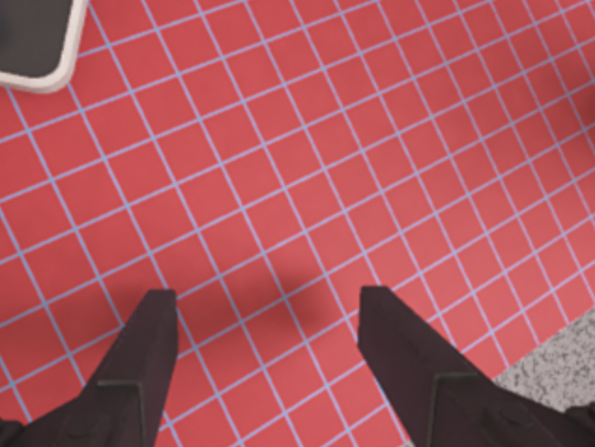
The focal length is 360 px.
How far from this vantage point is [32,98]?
0.10 metres

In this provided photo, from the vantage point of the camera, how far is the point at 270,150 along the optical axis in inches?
5.03

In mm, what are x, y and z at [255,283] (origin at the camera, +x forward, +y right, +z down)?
(124, -16, 20)

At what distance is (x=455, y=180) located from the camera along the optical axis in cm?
15.5

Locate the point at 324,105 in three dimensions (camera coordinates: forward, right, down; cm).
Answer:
(13.6, 0.9, -4.5)

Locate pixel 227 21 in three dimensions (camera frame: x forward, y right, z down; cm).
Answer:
(12.3, -2.6, -7.3)

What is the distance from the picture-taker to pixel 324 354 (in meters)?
0.13

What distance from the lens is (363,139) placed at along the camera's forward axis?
0.14 m

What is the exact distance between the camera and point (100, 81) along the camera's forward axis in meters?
0.11

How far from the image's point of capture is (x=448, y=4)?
0.16m

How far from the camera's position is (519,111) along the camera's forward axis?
168mm

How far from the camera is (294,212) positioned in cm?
13.0
